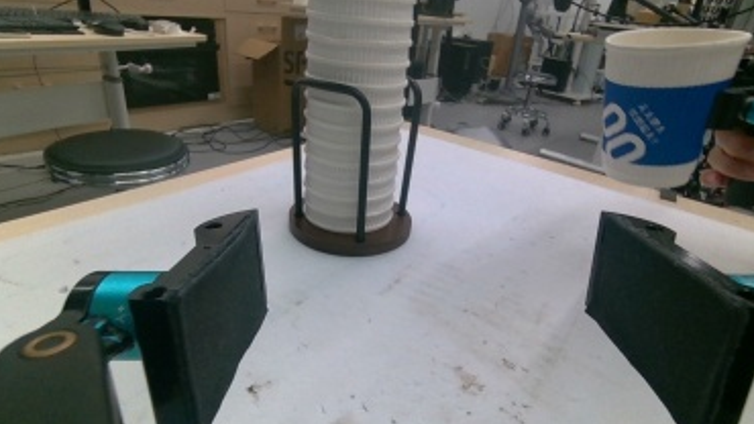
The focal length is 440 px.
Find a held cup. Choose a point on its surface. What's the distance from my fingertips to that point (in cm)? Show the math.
Where the fingertips would meet: pixel (425, 261), depth ≈ 11.4 cm
Held cup: pixel (669, 100), depth ≈ 26.3 cm
Ahead = object depth − fingertip depth = 26.3 − 11.4 = 14.9 cm
Right of the fingertips ≈ 15.9 cm
Down from the fingertips ≈ -8.6 cm
Straight-line distance = √(ahead² + right² + down²) = √(14.9² + 15.9² + (-8.6)²) = 23.4 cm
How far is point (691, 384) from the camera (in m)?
0.068
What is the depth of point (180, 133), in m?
2.518
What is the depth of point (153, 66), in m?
2.364
